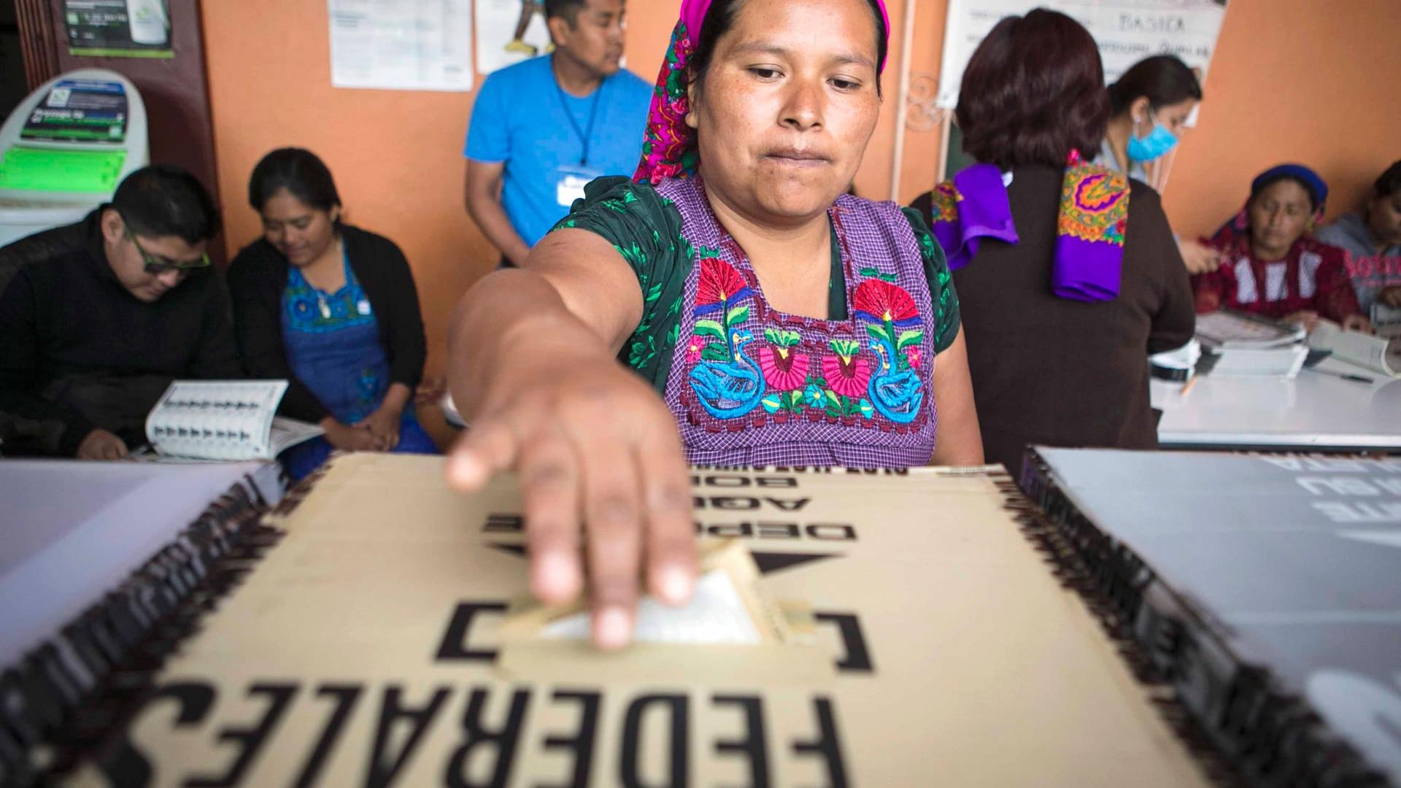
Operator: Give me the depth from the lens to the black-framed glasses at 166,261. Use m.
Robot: approximately 1.796 metres
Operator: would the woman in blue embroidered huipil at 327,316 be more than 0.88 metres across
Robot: no
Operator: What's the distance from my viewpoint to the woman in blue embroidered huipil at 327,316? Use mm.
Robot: approximately 2148 millimetres
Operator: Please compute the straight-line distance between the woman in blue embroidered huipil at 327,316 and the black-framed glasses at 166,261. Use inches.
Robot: approximately 15.4 inches
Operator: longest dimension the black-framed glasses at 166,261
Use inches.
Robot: approximately 6.1 inches
